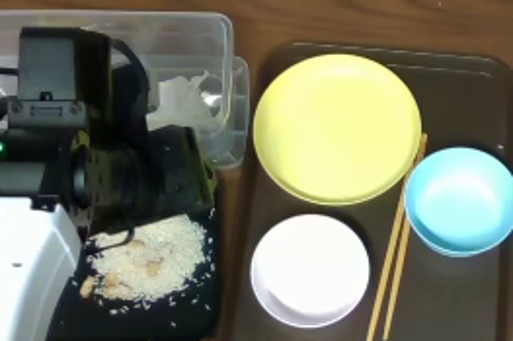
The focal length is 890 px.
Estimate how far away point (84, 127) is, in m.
0.575
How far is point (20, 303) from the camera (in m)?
0.473
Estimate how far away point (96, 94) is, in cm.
60.2
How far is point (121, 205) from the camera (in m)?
0.647
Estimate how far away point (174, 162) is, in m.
0.685
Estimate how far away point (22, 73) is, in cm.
57.4
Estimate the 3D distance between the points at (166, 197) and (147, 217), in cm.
2.3
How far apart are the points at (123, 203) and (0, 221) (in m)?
0.156
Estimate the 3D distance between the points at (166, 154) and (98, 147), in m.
0.072
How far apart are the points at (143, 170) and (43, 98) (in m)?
0.106
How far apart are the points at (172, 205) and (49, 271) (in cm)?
19.2
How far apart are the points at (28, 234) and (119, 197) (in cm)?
15.3
